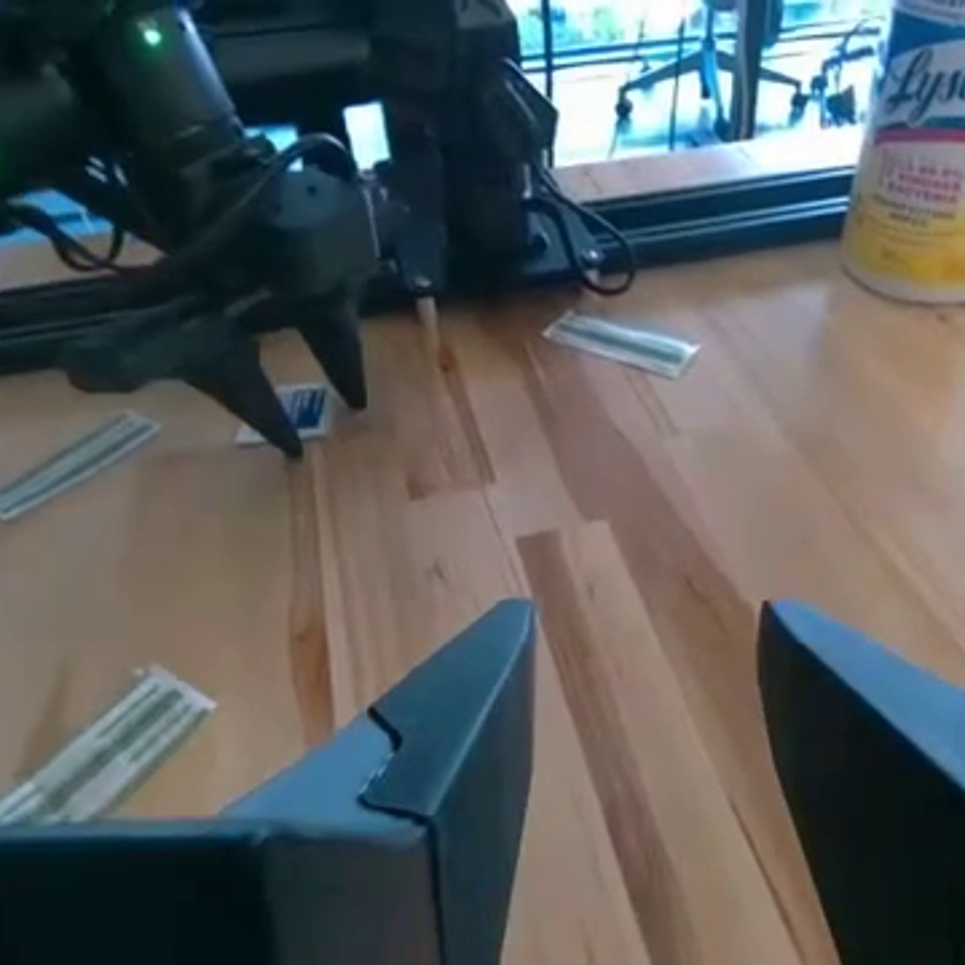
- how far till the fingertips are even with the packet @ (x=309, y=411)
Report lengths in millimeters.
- 366 millimeters
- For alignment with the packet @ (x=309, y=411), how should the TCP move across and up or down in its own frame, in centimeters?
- left 15.9 centimeters and down 7.5 centimeters
